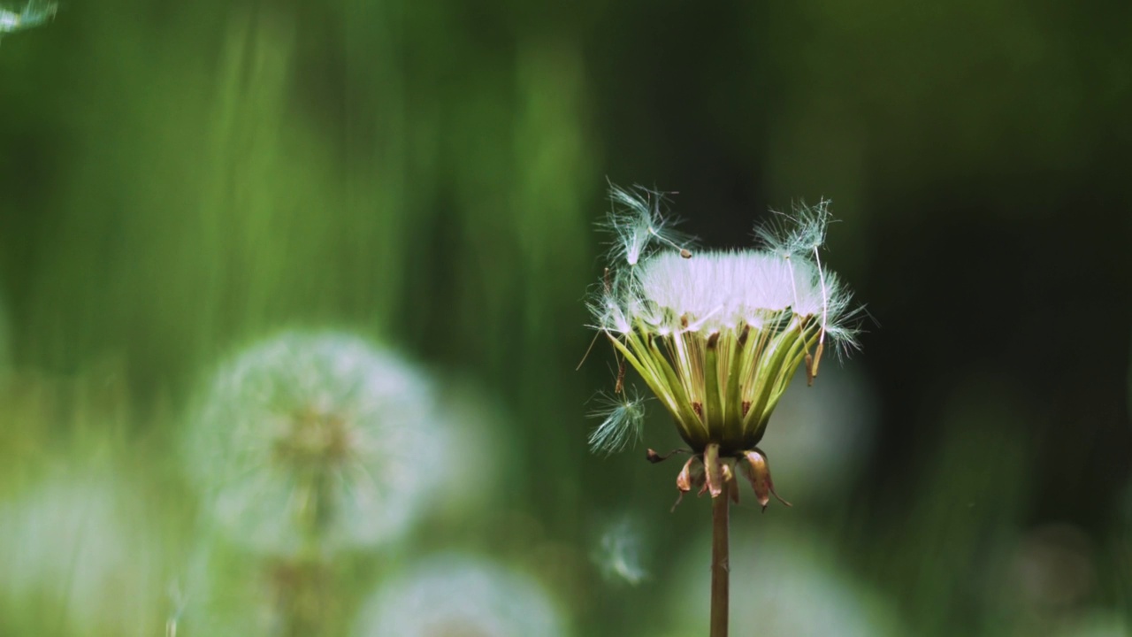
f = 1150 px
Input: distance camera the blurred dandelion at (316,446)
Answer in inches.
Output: 7.1 inches
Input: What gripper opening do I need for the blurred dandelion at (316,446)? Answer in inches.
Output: 1.6 inches
